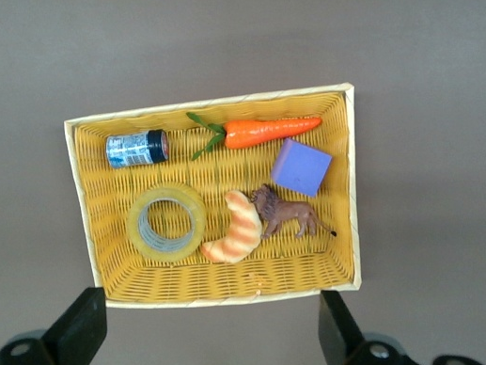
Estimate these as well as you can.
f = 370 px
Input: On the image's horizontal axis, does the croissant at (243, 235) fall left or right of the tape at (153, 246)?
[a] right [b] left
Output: [a] right
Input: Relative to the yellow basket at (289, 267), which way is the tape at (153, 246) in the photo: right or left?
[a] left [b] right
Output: [a] left
